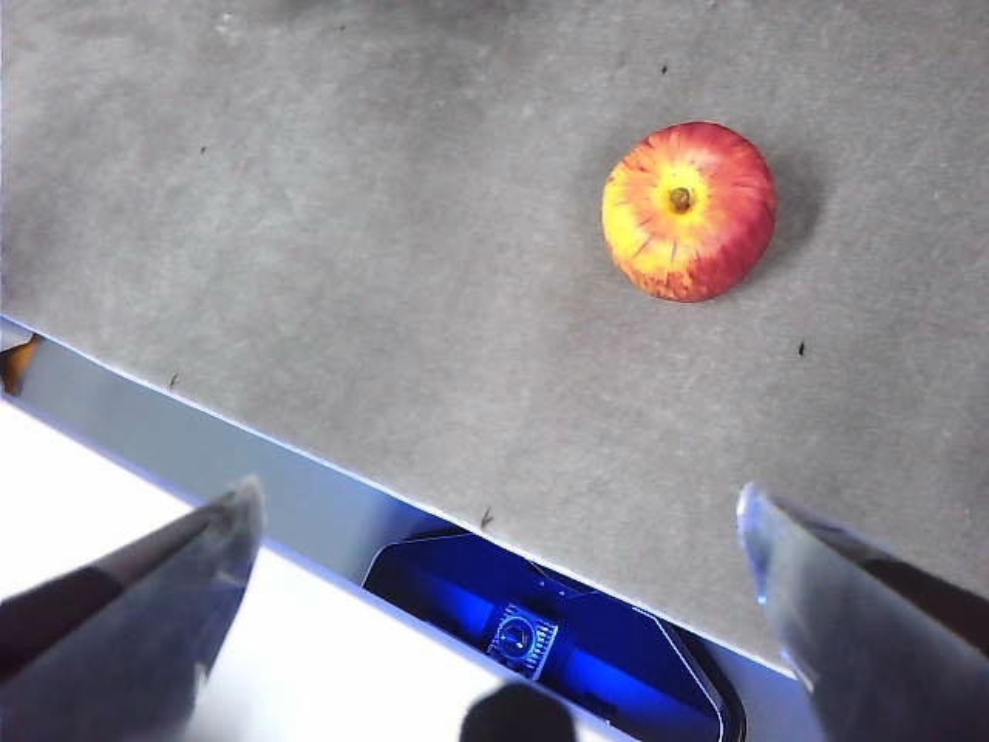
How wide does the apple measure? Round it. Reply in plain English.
Roughly 0.07 m.
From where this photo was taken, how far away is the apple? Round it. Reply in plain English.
0.28 m, roughly.
